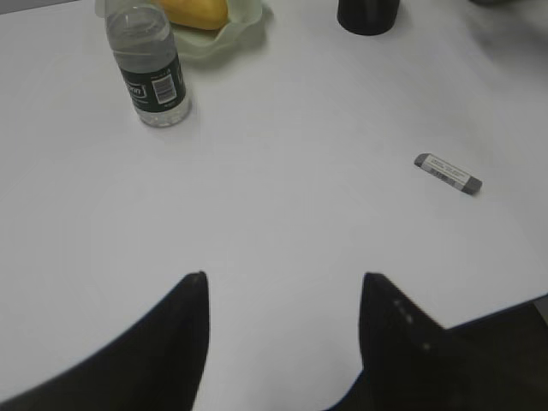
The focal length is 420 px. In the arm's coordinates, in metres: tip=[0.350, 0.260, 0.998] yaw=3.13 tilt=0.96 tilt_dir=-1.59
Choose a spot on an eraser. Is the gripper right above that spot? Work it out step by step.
Eraser: pixel (432, 164)
Going straight down, the gripper lands at: (276, 408)
Gap right in the picture ≈ 0.155 m
Gap up in the picture ≈ 0.217 m
Picture right, in the arm's axes = (cos(yaw), sin(yaw)) = (cos(3.13), sin(3.13)) = (-1.000, 0.012)
Picture up, in the arm's axes = (-sin(yaw), cos(yaw)) = (-0.012, -1.000)
Move = gap right · picture right + gap up · picture up = 0.155 · (-1.000, 0.012) + 0.217 · (-0.012, -1.000) = (-0.158, -0.215) m
New position = tip + move = (0.350, 0.260) + (-0.158, -0.215) = (0.192, 0.045) m
Distance to move = √((-0.158)² + (-0.215)²) = 0.267 m
Lined up (within 0.02 m)? 0.267 ≥ 0.02, so no
